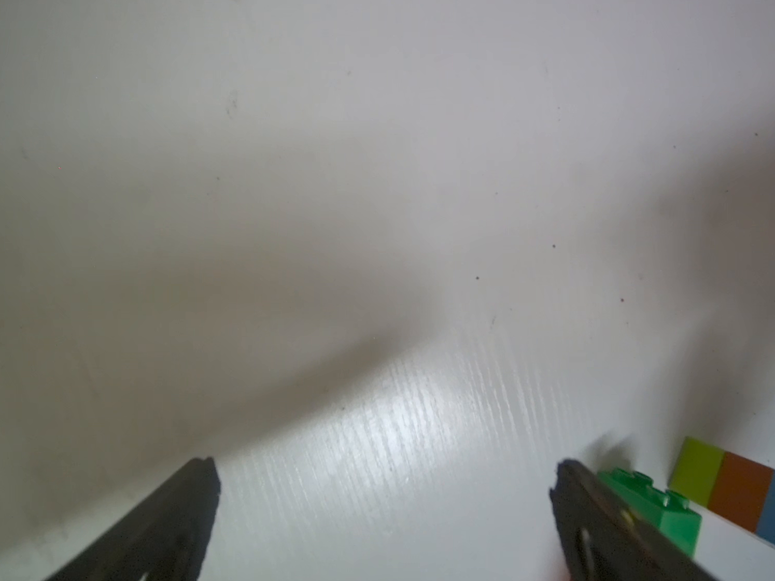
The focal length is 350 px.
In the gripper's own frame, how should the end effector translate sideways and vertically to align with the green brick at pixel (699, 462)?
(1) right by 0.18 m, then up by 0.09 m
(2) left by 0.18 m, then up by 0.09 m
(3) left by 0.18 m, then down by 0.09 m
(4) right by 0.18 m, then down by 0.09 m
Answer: (4) right by 0.18 m, then down by 0.09 m
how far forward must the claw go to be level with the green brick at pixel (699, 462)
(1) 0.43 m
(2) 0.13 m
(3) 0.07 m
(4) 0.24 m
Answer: (3) 0.07 m
